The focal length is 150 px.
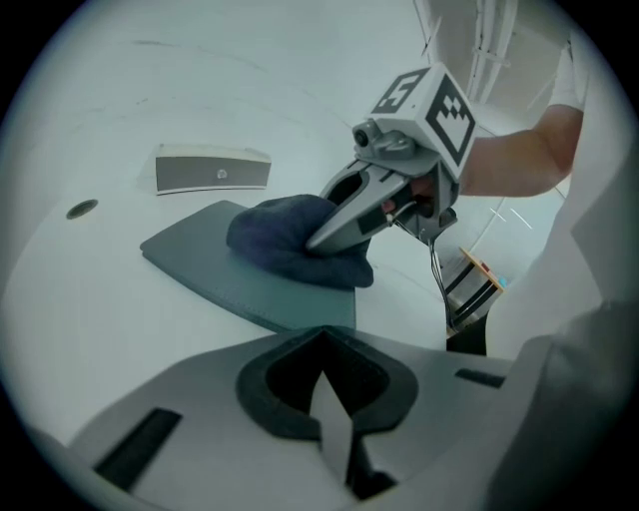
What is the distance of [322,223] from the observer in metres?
0.134

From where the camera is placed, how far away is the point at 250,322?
10.2 centimetres

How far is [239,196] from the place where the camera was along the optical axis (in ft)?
0.874

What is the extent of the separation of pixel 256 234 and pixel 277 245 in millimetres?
20

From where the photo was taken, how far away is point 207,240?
0.135m

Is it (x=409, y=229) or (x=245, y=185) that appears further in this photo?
(x=245, y=185)

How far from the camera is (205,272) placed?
0.108 metres

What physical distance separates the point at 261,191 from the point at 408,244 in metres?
0.423

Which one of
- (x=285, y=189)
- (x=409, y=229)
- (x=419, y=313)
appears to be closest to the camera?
(x=409, y=229)

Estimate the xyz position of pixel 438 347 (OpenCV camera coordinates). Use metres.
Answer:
(0.147, 0.116, 0.139)

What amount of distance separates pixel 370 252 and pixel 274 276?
19.0 centimetres

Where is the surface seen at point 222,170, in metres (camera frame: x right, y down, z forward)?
(-0.189, -0.163, 0.239)

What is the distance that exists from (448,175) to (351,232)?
9.3 cm

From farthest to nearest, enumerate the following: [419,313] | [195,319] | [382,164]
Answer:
[419,313] → [382,164] → [195,319]

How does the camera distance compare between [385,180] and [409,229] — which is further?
[409,229]

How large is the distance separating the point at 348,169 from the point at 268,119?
0.393m

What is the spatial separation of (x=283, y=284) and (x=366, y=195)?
0.104 metres

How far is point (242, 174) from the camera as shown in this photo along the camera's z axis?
27.7 cm

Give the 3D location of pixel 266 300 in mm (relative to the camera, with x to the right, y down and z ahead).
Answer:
(-42, 37, 112)

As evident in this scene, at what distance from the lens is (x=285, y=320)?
0.106 metres

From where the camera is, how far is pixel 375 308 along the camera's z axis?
15.9 cm

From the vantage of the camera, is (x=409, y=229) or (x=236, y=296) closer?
(x=236, y=296)

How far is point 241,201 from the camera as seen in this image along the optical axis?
254 mm
